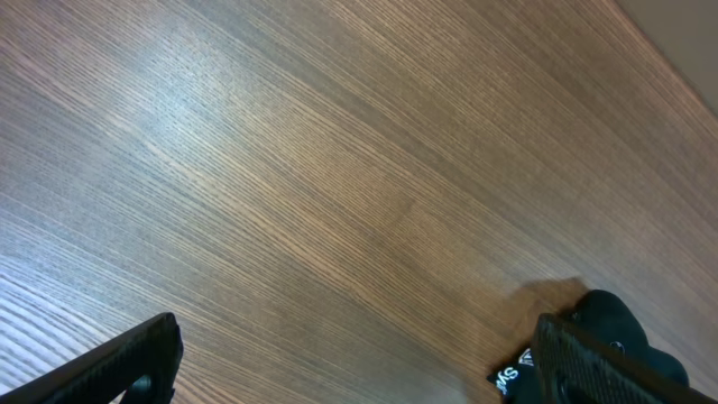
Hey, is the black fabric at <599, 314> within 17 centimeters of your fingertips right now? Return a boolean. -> false
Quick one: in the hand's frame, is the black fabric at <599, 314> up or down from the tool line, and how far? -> down: 17.9 centimeters
